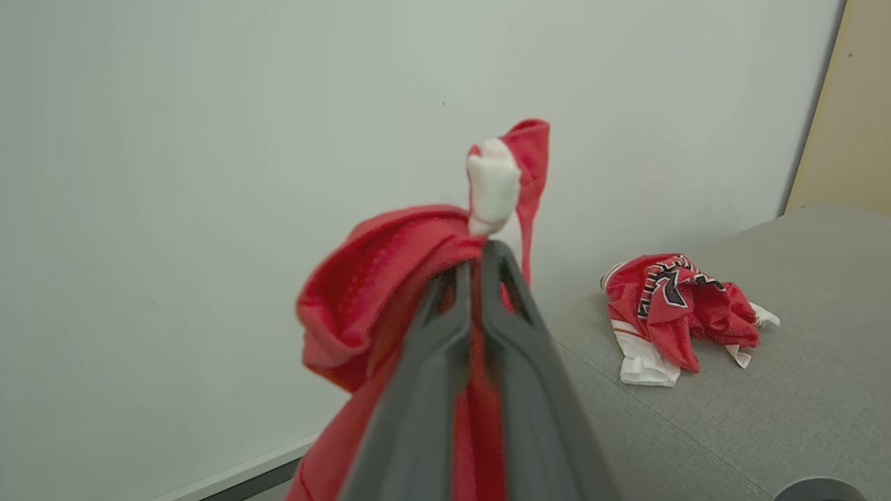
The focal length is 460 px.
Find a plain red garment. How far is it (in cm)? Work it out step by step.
Location: (670, 300)
Edge pixels: (657, 350), (706, 274)
Apparent span = sqrt((706 - 657)^2 + (350 - 274)^2) = 90 px
True span: about 10.4 cm
Distance = focal length * true span / apparent span = 460 * 10.4 / 90 = 53.2 cm
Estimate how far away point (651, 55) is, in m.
0.930
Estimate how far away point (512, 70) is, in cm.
74.7
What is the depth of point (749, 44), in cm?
112.3
